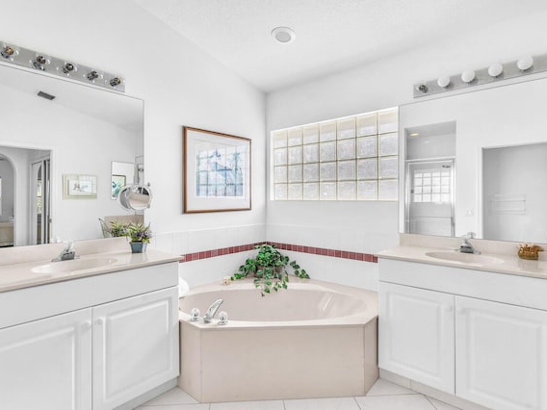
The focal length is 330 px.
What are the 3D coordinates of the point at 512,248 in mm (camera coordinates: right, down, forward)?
(1559, 286, 2172)

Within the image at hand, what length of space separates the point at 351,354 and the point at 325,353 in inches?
6.5

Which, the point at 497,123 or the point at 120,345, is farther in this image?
the point at 497,123

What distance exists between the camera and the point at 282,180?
3.46 metres

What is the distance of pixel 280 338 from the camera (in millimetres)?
2039

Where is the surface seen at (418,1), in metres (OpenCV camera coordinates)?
(0.91, -1.29, 2.09)

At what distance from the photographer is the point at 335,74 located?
3.00 meters

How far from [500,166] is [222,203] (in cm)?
218

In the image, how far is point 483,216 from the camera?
7.47 ft

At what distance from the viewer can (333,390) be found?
206 cm

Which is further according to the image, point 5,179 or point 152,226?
point 152,226

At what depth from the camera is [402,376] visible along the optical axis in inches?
85.4

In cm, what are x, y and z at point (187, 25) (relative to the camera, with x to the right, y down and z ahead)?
(-68, -141, 255)

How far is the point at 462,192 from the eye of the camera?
7.69 feet

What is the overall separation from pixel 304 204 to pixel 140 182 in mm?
1552

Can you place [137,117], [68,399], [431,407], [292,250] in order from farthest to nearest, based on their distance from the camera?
[292,250], [137,117], [431,407], [68,399]

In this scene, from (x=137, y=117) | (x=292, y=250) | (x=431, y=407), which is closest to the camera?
(x=431, y=407)

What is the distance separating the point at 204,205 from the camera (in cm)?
291

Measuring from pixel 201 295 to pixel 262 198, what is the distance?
1.26 metres

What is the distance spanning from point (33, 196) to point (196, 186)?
120 centimetres

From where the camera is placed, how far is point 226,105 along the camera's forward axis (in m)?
3.11

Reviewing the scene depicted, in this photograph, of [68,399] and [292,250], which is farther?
[292,250]

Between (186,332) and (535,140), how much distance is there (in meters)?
2.52
